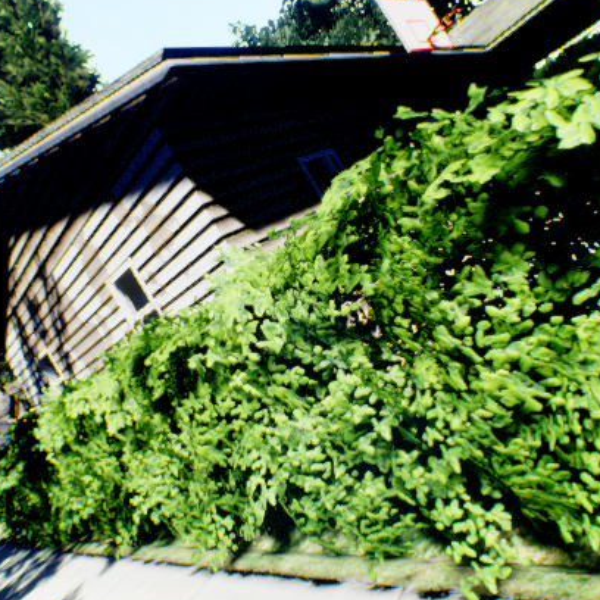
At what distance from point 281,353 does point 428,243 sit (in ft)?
4.07

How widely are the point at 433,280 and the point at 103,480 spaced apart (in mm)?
5438

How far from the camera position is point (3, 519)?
13.6 metres

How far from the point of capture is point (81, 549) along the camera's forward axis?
24.9 feet

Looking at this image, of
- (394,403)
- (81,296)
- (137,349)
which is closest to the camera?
(394,403)

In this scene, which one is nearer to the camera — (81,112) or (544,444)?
(544,444)

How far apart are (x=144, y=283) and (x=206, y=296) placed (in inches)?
54.2

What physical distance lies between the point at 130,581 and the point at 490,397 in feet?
16.4

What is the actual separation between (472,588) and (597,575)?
0.63 m

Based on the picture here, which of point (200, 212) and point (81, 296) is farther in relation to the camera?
point (81, 296)

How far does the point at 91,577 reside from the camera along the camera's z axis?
620 centimetres

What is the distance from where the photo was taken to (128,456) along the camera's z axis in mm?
5467

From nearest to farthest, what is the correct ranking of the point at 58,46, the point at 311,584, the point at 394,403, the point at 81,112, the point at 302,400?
the point at 394,403 → the point at 302,400 → the point at 311,584 → the point at 81,112 → the point at 58,46

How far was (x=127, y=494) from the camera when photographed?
6.09m

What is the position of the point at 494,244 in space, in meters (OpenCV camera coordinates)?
(0.79, -0.23, 1.94)

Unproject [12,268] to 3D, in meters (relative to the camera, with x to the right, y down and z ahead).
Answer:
(-6.32, -0.73, 10.08)

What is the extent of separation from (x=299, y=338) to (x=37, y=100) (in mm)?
19282

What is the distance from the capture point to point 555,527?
9.60 feet

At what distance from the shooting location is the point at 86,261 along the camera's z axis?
7927 mm

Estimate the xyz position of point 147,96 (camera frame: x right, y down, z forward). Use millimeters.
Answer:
(-1846, -2470, 5427)

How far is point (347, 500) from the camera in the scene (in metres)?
3.01

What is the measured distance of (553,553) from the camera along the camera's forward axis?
109 inches

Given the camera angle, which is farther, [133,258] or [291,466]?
[133,258]
